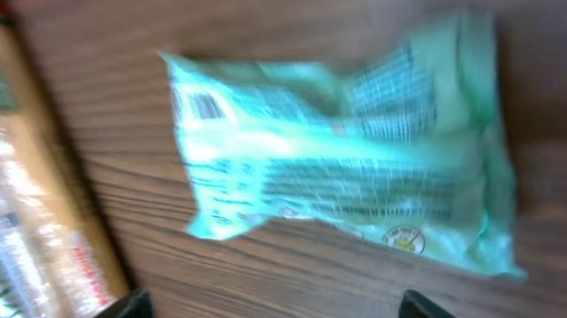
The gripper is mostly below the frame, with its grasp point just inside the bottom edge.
Sideways distance, fingertips to the teal packet @ (362, 150)? A rough figure will do. Don't use digits.
Right three centimetres

What is the remaining forward travel for the fingers to reach the teal packet @ (362, 150)? A rough figure will do. Don't use digits.
Three centimetres

